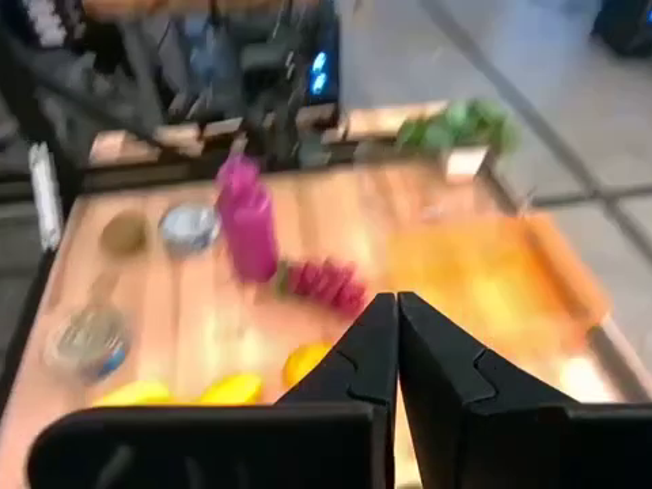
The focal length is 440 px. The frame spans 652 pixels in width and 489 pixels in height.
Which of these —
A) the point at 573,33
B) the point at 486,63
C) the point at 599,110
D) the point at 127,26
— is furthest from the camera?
the point at 573,33

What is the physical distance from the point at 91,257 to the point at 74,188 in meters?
0.157

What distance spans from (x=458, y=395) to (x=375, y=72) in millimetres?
3076

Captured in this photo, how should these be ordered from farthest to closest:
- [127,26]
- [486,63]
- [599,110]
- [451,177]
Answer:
1. [486,63]
2. [599,110]
3. [127,26]
4. [451,177]

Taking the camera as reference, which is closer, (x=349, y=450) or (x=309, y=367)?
(x=349, y=450)

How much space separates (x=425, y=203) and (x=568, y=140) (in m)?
2.002

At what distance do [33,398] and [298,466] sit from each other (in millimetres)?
630

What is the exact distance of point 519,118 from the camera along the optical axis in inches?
97.10

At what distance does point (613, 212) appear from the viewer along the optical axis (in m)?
1.922

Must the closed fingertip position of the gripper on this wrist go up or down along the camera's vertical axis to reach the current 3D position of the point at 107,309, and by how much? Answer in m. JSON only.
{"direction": "down", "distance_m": 0.063}

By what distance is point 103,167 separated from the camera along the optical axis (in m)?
0.818

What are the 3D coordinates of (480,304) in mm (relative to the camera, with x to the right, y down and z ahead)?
(219, 86, 611)

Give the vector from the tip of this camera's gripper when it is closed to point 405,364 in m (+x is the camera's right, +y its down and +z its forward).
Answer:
(-0.003, 0.007, -0.018)

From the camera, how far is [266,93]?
1.834 ft

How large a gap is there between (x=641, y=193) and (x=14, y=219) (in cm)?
251.7

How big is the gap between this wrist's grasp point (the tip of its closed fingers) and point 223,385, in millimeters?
438

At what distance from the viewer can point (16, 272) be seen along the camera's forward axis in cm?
125.4

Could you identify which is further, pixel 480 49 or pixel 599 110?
pixel 480 49

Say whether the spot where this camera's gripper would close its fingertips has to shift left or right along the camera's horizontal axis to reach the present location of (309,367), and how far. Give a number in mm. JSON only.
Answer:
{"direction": "left", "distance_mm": 37}

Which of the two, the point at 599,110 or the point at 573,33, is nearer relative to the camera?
the point at 599,110

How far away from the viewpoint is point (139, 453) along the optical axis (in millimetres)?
36

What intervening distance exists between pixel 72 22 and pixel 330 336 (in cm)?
161.1

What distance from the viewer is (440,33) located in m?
3.318

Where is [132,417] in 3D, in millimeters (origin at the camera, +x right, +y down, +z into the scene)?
(-15, 14, 37)

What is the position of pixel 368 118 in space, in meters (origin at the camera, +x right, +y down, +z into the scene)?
(0.094, -0.270, 0.945)

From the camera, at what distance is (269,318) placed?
0.609 m

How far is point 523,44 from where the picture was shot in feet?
10.412
